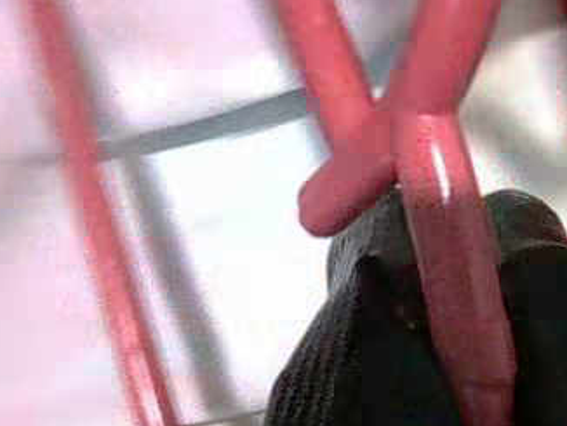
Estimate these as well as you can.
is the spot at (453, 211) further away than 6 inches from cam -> No.
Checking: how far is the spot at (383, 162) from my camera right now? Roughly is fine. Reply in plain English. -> From the viewpoint of this photo, the spot at (383, 162) is 3 inches away.
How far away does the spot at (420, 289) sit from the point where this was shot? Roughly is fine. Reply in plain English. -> The z-distance from the camera to the spot at (420, 289) is 3 inches.
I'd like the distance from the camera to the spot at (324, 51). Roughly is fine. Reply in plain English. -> From the lens, the spot at (324, 51) is about 3 inches away.
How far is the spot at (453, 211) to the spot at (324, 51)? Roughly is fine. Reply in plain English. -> A string stretched from the spot at (453, 211) to the spot at (324, 51) would measure 1 inch.
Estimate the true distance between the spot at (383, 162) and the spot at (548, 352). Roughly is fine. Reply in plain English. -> distance from the spot at (383, 162) to the spot at (548, 352) is roughly 1 inch
